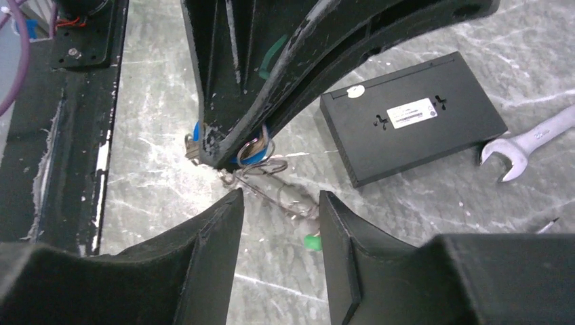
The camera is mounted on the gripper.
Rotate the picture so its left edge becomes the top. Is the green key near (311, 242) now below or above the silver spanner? Above
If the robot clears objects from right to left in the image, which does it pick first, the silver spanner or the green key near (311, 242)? The silver spanner
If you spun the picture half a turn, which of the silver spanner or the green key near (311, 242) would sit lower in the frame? The silver spanner
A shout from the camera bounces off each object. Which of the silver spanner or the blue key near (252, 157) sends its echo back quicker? The blue key
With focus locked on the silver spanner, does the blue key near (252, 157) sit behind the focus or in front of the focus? In front of the focus
